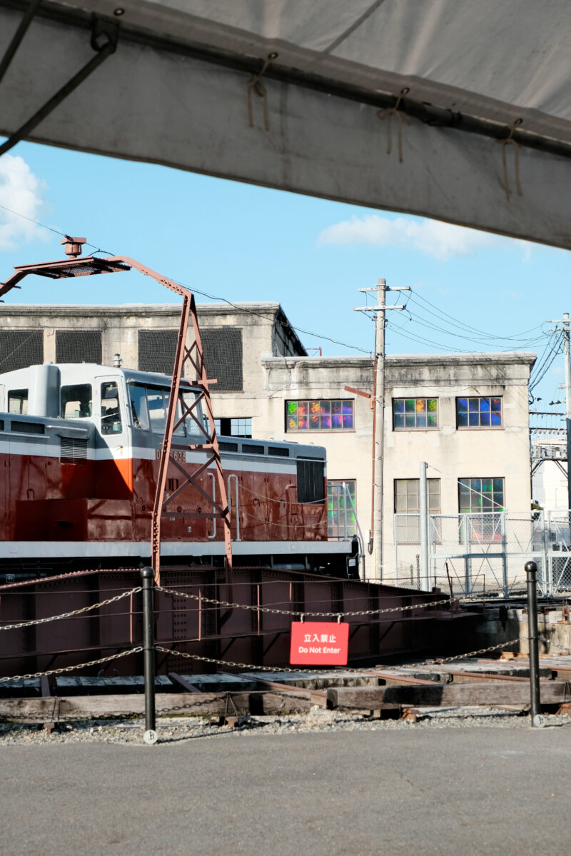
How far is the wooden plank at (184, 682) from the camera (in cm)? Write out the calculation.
Opposite edges: (168, 672), (199, 693)
True size ≈ 43.0 cm
Size in pixels = √((199 − 168)² + (693 − 672)²) = 37 px
Focal length ≈ 900 px
Distance from the camera = focal length × true size ÷ size in pixels = 900 × 43.0 ÷ 37 = 1045.9 cm
